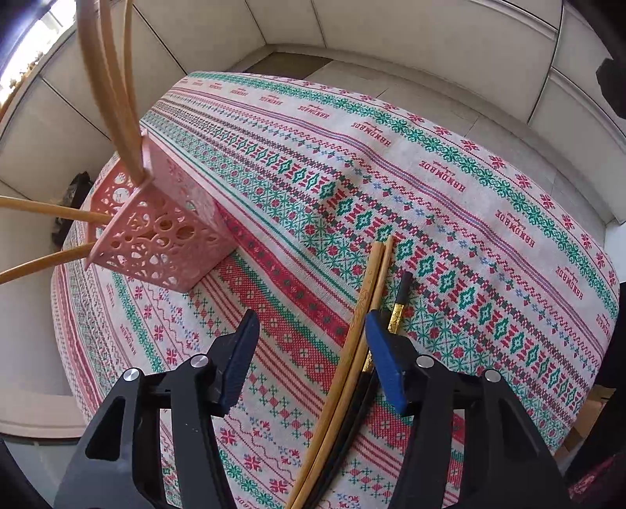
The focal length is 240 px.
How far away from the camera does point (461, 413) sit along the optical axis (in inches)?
4.24

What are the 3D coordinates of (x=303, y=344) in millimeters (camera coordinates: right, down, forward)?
(-7, 58, 152)

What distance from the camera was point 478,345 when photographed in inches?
4.66

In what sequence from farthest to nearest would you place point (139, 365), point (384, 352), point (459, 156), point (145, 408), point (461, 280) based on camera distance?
point (139, 365) → point (459, 156) → point (461, 280) → point (384, 352) → point (145, 408)

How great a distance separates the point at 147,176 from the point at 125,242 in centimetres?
4.4

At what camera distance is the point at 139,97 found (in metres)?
0.593

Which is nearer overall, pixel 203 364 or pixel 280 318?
pixel 203 364

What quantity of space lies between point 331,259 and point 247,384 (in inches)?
4.31

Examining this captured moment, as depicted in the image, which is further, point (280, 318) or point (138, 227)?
point (280, 318)

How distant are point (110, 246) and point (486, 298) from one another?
23.5cm

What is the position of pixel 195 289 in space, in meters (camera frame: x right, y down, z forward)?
(-0.102, 0.029, 0.190)

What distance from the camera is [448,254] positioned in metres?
0.143

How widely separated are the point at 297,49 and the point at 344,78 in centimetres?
35.1

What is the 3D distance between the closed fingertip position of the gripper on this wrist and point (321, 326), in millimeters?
26

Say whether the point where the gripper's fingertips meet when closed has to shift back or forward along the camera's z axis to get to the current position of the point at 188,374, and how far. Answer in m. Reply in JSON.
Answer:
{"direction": "back", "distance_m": 0.065}

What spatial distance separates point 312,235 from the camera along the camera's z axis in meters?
0.170

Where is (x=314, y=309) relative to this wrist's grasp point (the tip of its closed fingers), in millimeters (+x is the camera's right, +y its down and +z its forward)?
(1, 0, 27)

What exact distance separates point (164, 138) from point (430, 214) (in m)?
0.372

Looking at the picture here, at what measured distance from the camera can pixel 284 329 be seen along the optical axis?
0.517 ft

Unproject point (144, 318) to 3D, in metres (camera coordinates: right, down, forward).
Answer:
(-0.173, 0.063, 0.198)

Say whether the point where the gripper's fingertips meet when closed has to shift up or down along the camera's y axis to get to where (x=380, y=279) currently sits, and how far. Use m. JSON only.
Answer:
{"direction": "up", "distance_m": 0.020}

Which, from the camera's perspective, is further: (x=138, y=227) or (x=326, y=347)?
(x=326, y=347)

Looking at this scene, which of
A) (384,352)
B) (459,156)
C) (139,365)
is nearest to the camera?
(384,352)

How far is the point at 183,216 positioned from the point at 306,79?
0.877 meters

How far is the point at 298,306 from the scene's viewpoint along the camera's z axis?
160 millimetres

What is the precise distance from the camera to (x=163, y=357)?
0.583 ft

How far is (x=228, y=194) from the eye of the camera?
212mm
